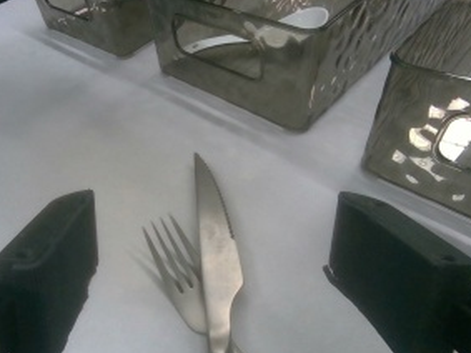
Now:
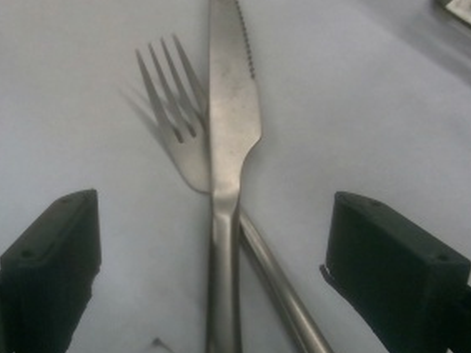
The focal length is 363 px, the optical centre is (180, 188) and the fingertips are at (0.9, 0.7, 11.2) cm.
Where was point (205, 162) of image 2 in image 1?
[202, 307]
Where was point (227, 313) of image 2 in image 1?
out of view
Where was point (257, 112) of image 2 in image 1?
[238, 263]
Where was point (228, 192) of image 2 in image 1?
[221, 331]
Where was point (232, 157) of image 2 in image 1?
[222, 302]
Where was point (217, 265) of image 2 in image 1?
out of view
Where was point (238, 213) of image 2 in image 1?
[232, 349]
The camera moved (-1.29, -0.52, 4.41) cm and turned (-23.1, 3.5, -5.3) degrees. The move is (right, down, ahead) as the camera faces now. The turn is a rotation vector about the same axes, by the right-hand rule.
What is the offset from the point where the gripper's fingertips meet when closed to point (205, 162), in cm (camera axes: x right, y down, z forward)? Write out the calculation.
In image 1: (202, 307)
Lens distortion: small
Corrected for the turn = (202, 307) rotated by (23.1, -3.5, 5.3) degrees = (175, 157)
Shift in x = 175 − 205 = -30 px
Pixels from centre = 175 − 180 = -5 px
Depth = (focal length × move right − pixels from centre × move ahead) / shift = (363 × (-1.29) − (-5) × 4.41) / (-30) = (-468.27 − (-22.05)) / (-30) = -446.22 / (-30) = 14.9 cm
Right of the camera = (x − centre x) × depth / focal length = (205 − 180) × 14.9 / 363 = 1.0 cm
Down from the camera = (y − centre y) × depth / focal length = (162 − 188) × 14.9 / 363 = -1.1 cm
From the fingertips = (right, down, depth) − fingertips = (1.0, -1.1, 14.9) − (0.9, 0.7, 11.2) = (0.1, -1.8, 3.7) cm
Would closing now pinch that exact spot? no
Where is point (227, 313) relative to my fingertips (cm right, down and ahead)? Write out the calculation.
In image 1: out of view, so can't triangulate
Depth ≈ 13.0 cm
Right of the camera = (x − centre x) × depth / focal length = (227 − 180) × 13.0 / 363 = 1.7 cm
Down from the camera = (y − centre y) × depth / focal length = (313 − 188) × 13.0 / 363 = 4.5 cm
From the fingertips = (right, down, depth) − fingertips = (1.7, 4.5, 13.0) − (0.9, 0.7, 11.2) = (0.8, 3.8, 1.8) cm
Would closing now pinch that exact spot? no
